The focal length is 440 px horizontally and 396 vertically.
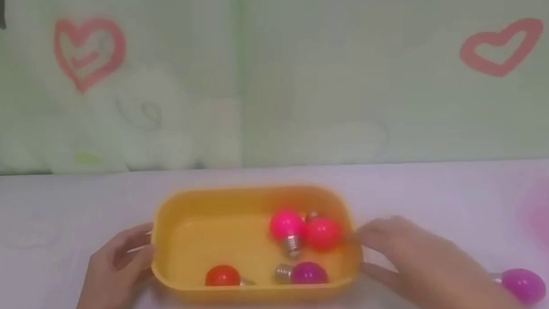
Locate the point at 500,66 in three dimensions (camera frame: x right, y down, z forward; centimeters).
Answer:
(27.0, -11.8, 60.9)

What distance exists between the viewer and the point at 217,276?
50.9 cm

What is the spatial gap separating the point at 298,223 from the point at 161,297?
20.4 cm

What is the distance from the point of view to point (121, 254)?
0.480m

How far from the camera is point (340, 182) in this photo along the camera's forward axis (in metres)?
0.698

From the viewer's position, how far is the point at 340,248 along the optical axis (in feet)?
1.853

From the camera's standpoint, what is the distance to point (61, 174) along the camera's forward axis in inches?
26.95

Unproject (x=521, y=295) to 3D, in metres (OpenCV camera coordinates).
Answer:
(0.263, 0.171, 0.523)

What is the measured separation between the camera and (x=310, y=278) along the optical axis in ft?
1.708

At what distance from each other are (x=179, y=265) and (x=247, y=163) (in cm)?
22.1

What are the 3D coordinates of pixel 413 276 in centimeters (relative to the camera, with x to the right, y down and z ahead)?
(11.9, 11.8, 40.1)

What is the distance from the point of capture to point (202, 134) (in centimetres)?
65.3

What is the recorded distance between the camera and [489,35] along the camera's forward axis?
574 millimetres

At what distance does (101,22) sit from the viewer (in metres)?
0.531
